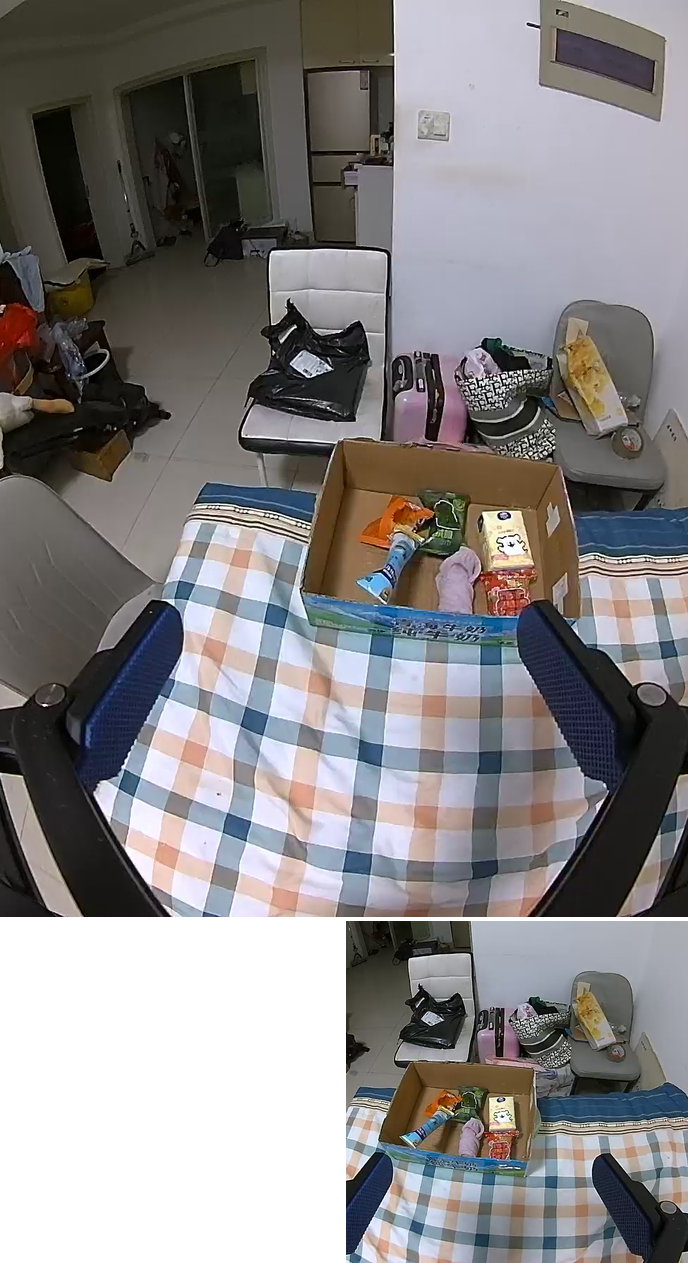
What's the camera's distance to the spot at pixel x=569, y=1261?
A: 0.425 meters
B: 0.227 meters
A
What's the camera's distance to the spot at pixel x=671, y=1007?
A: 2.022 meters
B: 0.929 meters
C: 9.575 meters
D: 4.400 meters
B
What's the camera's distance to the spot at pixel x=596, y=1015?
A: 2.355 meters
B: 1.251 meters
B
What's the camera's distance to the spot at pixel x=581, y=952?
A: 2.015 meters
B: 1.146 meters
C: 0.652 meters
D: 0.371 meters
B
